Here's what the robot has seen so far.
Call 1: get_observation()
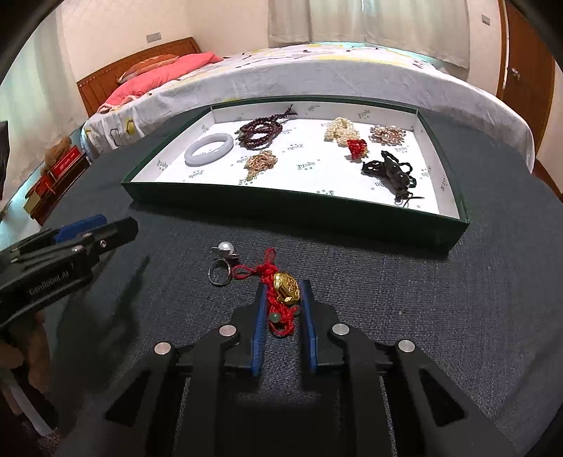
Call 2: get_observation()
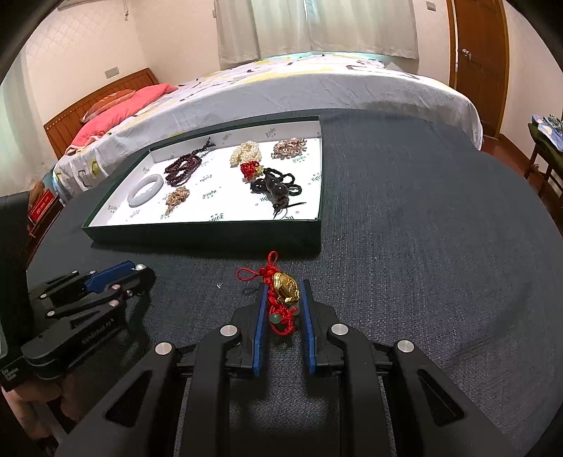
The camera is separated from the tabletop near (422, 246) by 0.15 metres.
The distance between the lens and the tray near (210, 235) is 0.17 metres.
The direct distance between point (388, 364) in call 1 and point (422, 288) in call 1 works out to 0.07 metres.
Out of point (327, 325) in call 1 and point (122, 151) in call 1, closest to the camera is point (327, 325) in call 1.
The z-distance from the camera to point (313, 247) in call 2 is 0.16 metres.
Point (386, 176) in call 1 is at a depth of 0.18 metres.
